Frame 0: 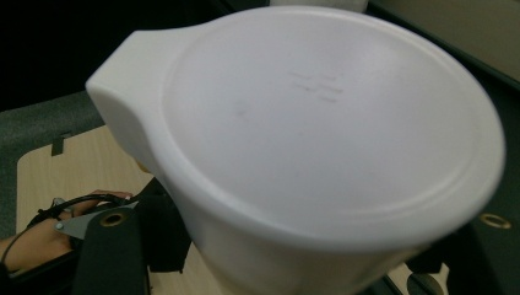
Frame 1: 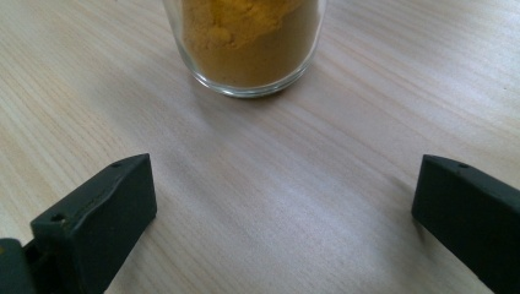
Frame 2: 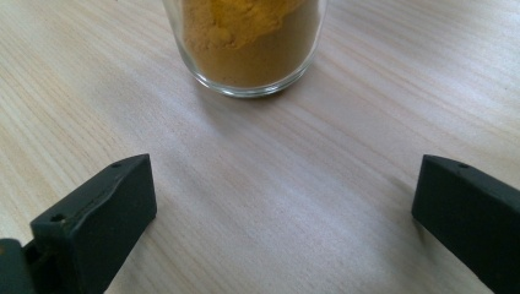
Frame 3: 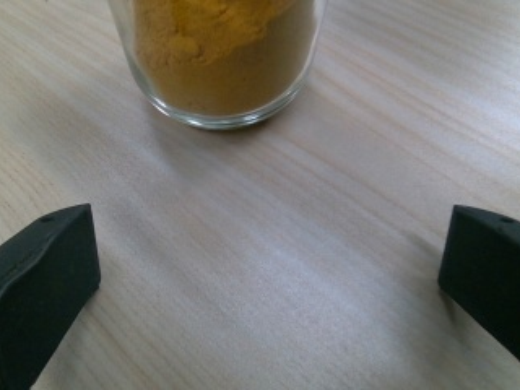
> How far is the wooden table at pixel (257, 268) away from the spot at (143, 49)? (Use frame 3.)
approx. 88 millimeters
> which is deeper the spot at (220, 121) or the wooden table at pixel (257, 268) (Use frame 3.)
the spot at (220, 121)
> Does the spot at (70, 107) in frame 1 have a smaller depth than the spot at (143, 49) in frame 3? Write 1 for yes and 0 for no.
0
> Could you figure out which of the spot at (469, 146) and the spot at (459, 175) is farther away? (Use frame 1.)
the spot at (469, 146)
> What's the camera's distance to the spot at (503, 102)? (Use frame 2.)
approx. 151 millimeters
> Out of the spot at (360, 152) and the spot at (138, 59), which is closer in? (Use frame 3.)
the spot at (138, 59)
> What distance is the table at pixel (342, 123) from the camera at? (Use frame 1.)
approx. 146 millimeters
